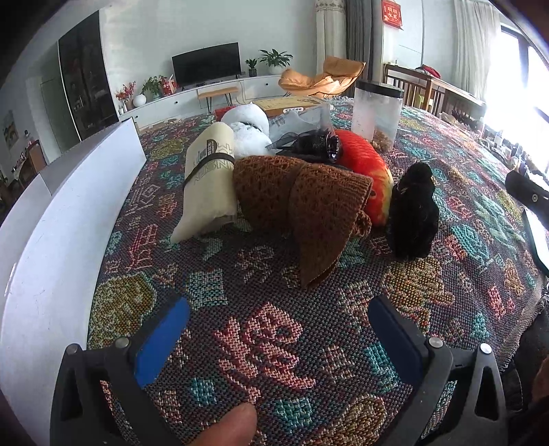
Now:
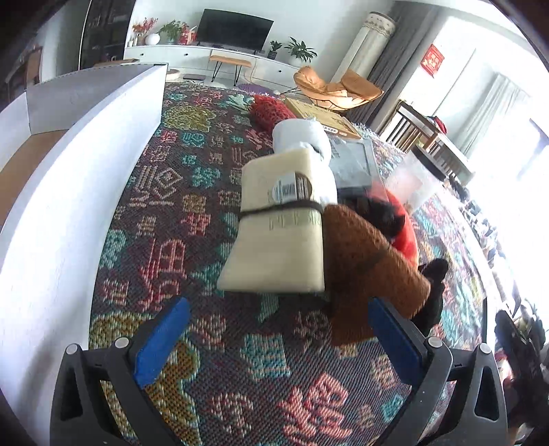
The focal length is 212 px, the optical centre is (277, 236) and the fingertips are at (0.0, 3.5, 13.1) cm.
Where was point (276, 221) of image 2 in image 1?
[197, 178]
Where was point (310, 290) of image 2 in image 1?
[217, 215]
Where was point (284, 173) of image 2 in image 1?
[201, 145]
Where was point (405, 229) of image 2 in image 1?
[353, 149]
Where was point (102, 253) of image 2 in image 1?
[107, 247]
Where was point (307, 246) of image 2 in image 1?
[213, 183]
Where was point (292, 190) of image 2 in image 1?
[204, 153]
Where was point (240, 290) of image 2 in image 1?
[182, 236]
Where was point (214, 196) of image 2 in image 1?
[180, 189]
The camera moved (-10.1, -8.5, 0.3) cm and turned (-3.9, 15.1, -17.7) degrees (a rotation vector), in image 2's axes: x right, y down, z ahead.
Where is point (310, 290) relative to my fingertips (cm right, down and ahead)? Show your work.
Same point in image 1: (217, 215)
Lens distortion: small
Without the rotation = (217, 215) rotated by (3.9, -15.1, 17.7) degrees = (163, 168)
Parallax in x = 163 - 310 = -147 px
Pixels from centre = 163 - 277 = -114 px
Depth = (focal length * move right - pixels from centre * move ahead) / parallax = (212 * (-10.1) - (-114) * 0.3) / (-147) = (-2141.2 - (-34.2)) / (-147) = -2107 / (-147) = 14.3 cm
Right of the camera = (x - centre x) * depth / focal length = (310 - 277) * 14.3 / 212 = 2.2 cm
Down from the camera = (y - centre y) * depth / focal length = (290 - 236) * 14.3 / 212 = 3.6 cm
Offset = (right, down, depth) - fingertips = (2.2, 3.6, 14.3) - (0.0, 3.5, 13.1) = (2.2, 0.1, 1.2) cm
Between the fingers? maybe
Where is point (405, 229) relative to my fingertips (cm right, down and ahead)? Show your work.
Same point in image 1: (353, 149)
Lens distortion: too large to triangulate
Depth ≈ 23.3 cm
Right of the camera ≈ 16.2 cm
Down from the camera ≈ -0.9 cm
Offset = (right, down, depth) - fingertips = (16.2, -0.9, 23.3) - (0.0, 3.5, 13.1) = (16.2, -4.4, 10.2) cm
Between the fingers? no
